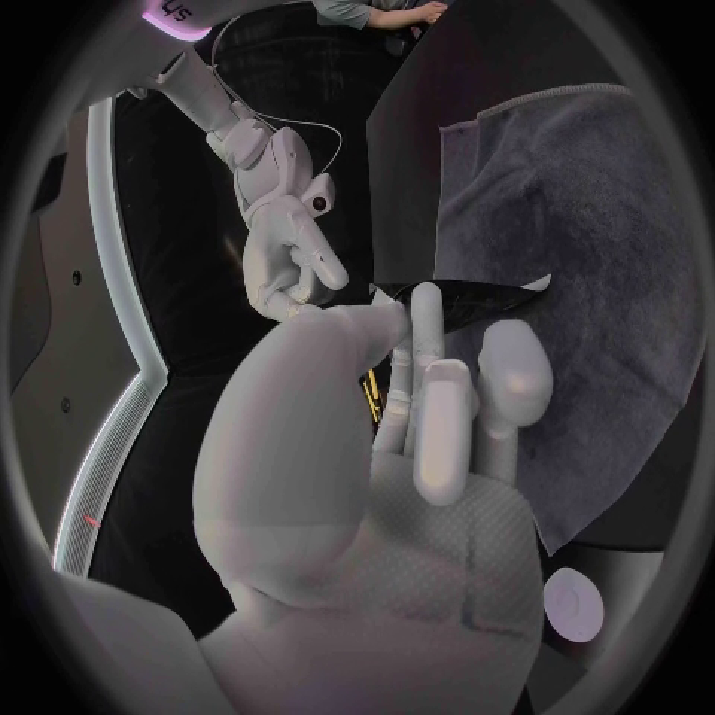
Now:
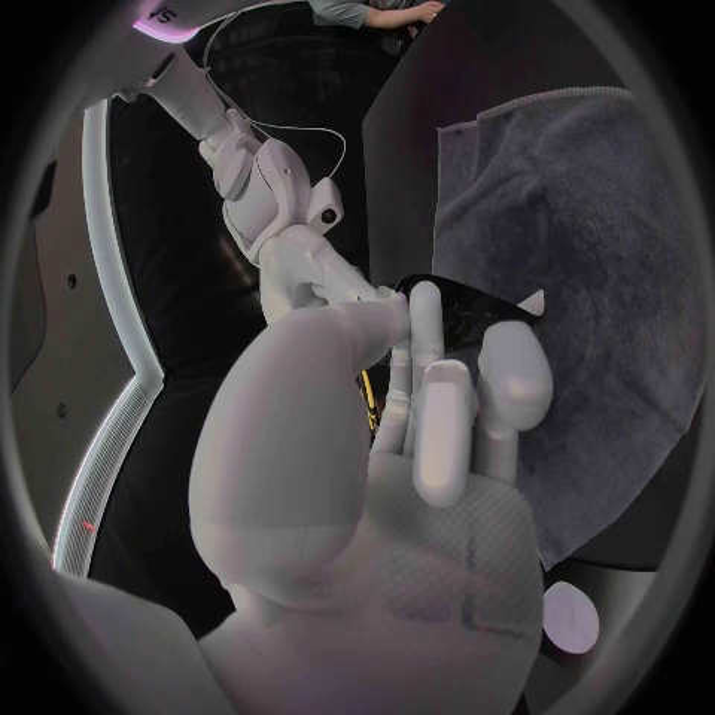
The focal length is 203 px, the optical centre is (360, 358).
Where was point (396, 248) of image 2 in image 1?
[400, 244]
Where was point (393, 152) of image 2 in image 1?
[397, 151]
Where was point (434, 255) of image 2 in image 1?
[437, 249]
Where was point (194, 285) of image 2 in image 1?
[198, 282]
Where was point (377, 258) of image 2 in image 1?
[381, 254]
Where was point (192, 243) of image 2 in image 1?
[197, 241]
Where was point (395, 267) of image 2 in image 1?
[399, 263]
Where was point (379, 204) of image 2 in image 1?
[382, 202]
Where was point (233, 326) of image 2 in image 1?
[236, 324]
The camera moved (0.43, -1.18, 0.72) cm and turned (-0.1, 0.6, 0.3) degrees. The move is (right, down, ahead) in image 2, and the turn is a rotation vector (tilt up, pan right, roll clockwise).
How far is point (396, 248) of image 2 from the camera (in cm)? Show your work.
Same point in image 1: (400, 244)
Lens distortion: too large to triangulate
Depth ~ 41.1 cm
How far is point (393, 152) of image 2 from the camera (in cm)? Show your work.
Same point in image 1: (397, 151)
Lens distortion: too large to triangulate
Depth ~ 32.6 cm
